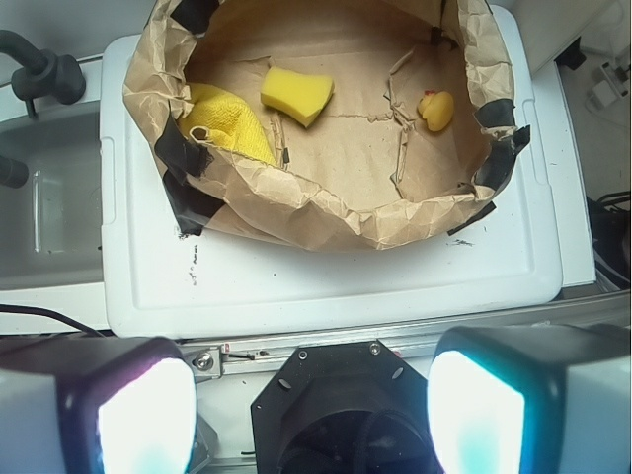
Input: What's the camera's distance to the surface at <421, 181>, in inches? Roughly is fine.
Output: 11 in
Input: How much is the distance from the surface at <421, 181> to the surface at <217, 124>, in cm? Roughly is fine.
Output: 18 cm
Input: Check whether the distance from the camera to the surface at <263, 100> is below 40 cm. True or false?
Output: true
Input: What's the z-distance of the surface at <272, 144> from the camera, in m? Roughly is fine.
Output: 0.29 m
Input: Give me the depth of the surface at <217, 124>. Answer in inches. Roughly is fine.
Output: 10 in
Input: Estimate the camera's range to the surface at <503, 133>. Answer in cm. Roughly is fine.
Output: 18 cm
